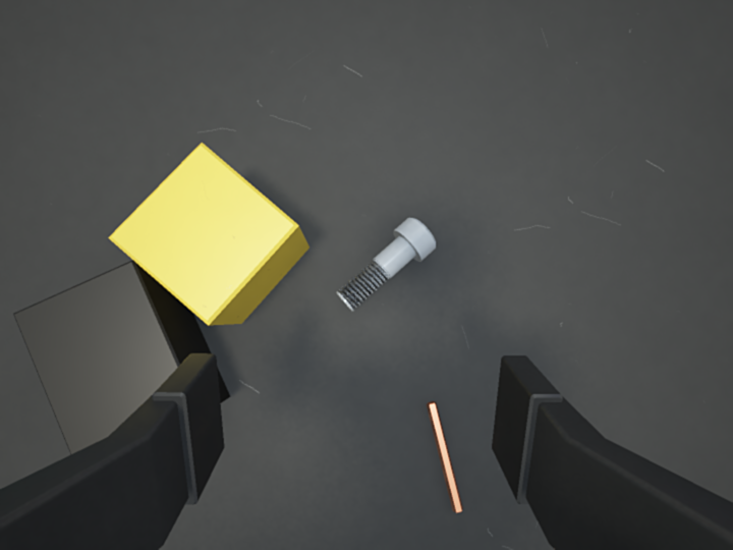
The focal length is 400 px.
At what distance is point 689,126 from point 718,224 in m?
0.052

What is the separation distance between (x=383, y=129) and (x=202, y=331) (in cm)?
12.8

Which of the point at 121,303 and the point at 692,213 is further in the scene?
the point at 692,213

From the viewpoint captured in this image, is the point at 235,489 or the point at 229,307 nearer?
the point at 229,307

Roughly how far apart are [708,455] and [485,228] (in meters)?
0.149

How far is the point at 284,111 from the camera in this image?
0.193 meters

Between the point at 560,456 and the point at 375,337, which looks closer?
the point at 560,456

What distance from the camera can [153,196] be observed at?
5.46 inches

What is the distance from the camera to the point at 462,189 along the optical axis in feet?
0.636

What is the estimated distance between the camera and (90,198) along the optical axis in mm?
184

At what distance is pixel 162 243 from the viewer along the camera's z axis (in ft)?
0.450

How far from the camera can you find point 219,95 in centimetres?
19.2

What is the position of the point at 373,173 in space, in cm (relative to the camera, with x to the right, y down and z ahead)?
(0.3, -4.9, 19.2)

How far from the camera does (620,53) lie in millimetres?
206

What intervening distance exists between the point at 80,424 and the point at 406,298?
0.441ft

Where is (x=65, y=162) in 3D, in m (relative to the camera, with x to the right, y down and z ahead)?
(-0.140, -0.052, 0.185)

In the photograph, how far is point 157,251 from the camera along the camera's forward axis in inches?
5.39
